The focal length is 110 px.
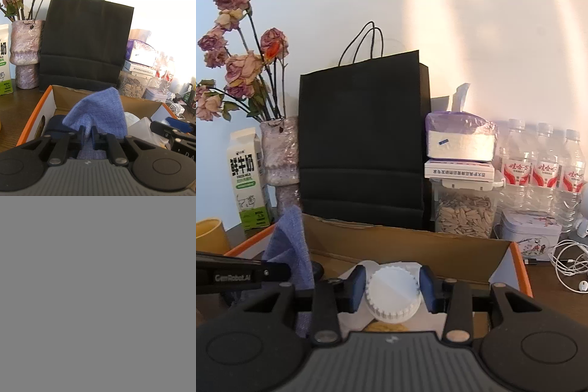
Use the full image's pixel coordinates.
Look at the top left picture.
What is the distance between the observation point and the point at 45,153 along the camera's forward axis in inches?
2.65

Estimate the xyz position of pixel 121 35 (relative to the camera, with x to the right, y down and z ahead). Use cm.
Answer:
(7.1, -18.1, 28.9)

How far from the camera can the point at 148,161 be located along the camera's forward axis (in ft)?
0.180

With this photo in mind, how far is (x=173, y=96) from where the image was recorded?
52.0 centimetres

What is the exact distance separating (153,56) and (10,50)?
458 mm

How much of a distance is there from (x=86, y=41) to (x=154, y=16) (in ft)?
1.172

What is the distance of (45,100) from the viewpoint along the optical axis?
206 millimetres

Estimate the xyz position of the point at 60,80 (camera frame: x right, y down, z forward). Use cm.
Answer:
(-11.8, -5.6, 34.6)

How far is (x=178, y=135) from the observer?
107 mm

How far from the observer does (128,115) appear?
28.2 centimetres

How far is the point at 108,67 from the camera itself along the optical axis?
1.115 feet

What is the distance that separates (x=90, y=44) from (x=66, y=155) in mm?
307

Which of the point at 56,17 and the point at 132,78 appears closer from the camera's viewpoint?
the point at 56,17

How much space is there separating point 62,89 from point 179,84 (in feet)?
1.813

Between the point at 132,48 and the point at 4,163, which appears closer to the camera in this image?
the point at 4,163

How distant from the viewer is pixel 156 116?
318mm

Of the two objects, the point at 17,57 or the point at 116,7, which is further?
the point at 17,57
